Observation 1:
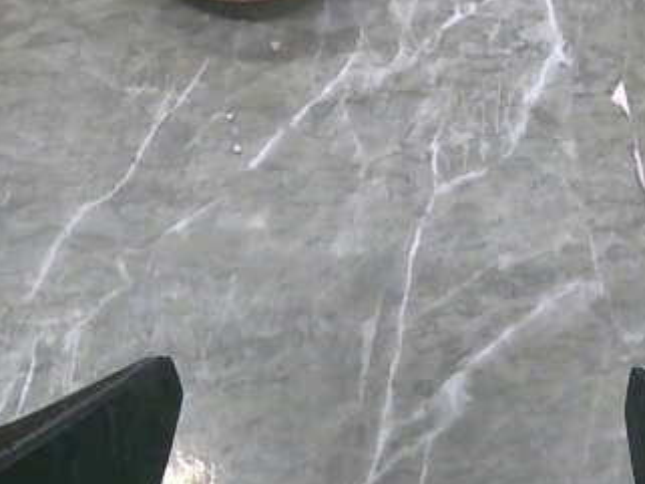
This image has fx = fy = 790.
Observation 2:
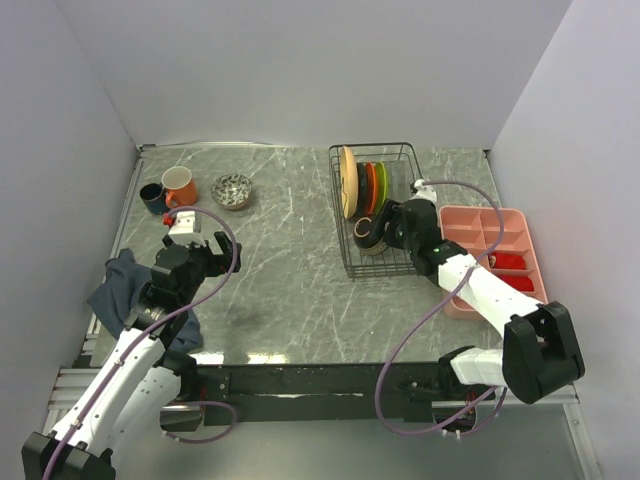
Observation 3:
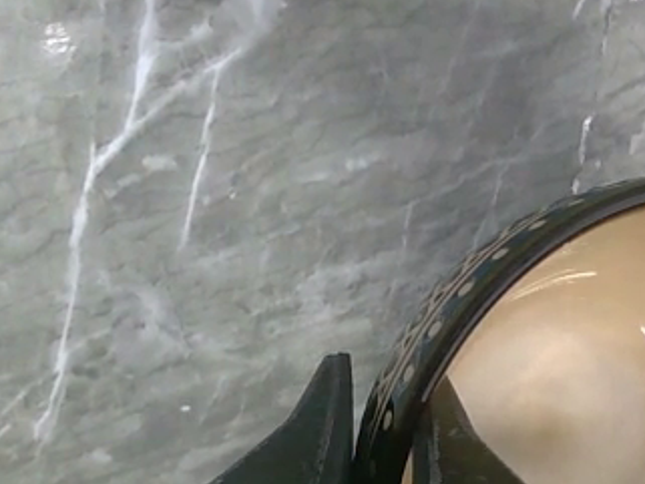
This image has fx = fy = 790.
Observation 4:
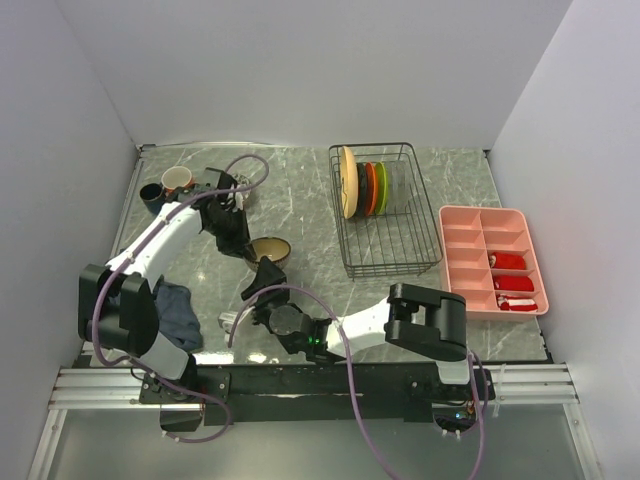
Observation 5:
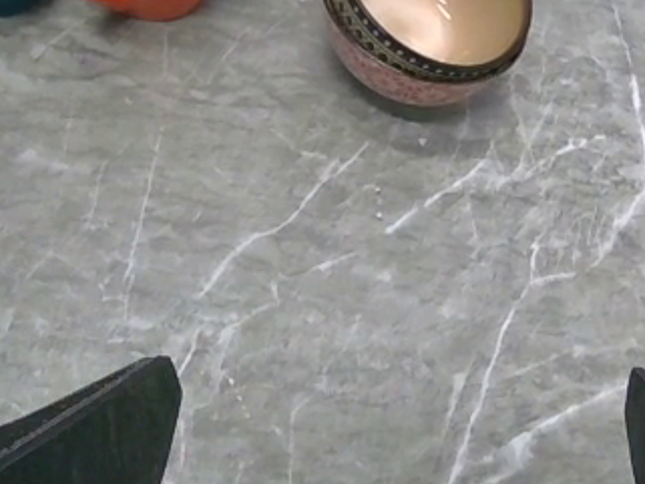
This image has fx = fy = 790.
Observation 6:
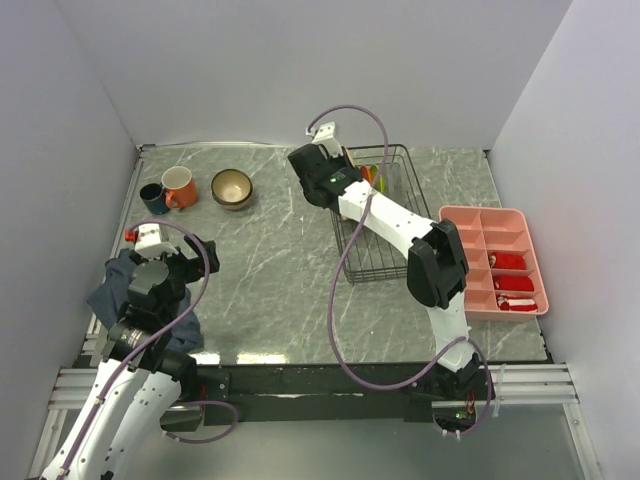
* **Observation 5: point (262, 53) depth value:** 46 centimeters.
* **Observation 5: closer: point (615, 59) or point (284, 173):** Point (284, 173).
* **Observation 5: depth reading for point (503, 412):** 38 centimeters.
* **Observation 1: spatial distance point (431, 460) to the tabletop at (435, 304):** 7 centimeters.
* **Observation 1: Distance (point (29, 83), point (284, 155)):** 11 centimeters.
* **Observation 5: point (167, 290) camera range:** 38 centimeters.
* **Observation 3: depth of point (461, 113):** 25 centimeters.
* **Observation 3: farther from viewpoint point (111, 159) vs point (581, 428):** Point (111, 159).
